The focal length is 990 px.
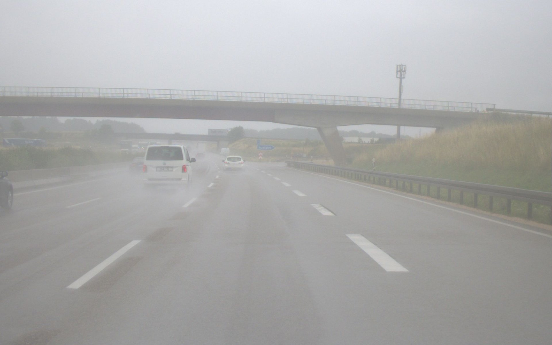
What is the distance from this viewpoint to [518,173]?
42.2 meters

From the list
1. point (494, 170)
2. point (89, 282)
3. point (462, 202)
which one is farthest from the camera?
point (494, 170)

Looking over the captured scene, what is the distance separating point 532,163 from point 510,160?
3.38 meters

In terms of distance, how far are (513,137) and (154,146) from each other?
2126cm

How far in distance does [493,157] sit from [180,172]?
715 inches

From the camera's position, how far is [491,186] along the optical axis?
43.2m

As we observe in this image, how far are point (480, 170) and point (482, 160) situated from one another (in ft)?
2.30

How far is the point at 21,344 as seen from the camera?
26.1ft

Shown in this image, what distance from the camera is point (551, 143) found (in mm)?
43562

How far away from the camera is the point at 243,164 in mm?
79803

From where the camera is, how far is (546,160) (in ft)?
131

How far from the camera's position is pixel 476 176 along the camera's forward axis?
48.5 metres

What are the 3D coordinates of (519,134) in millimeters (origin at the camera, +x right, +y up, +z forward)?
(12793, 1770, 51390)

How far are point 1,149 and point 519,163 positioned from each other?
22619 mm

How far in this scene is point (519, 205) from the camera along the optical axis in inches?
1137

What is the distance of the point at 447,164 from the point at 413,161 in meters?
11.3

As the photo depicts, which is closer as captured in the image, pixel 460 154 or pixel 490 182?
pixel 490 182

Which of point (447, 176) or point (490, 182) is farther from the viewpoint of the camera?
point (447, 176)

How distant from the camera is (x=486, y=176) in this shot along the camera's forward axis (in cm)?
4649

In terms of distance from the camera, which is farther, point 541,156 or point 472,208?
point 541,156

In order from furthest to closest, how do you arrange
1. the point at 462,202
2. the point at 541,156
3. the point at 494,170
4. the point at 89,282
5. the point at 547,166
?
1. the point at 494,170
2. the point at 541,156
3. the point at 547,166
4. the point at 462,202
5. the point at 89,282

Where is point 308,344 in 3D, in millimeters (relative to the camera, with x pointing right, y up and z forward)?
(279, -1435, 8112)

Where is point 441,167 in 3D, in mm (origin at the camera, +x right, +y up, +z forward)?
(10011, 117, 59059)
